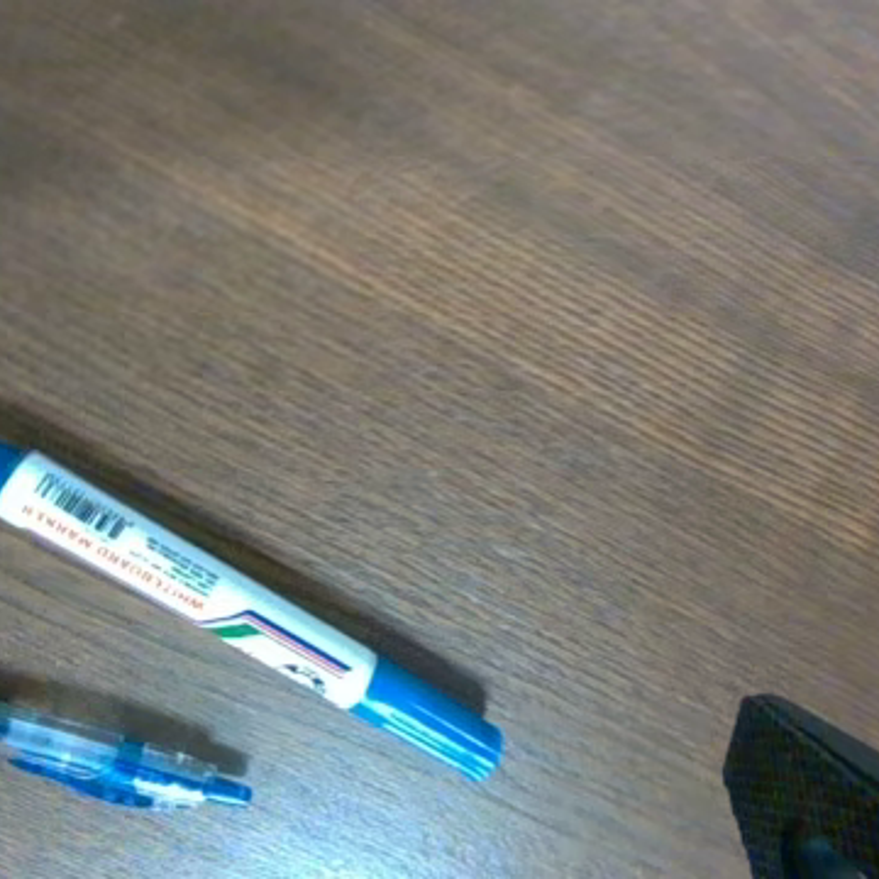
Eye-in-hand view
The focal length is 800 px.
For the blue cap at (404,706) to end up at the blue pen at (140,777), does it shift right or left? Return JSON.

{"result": "left"}

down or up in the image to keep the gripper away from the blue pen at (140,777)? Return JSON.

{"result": "up"}

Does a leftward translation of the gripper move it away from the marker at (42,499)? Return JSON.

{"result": false}

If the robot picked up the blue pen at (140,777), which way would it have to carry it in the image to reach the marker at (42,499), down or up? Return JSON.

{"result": "up"}

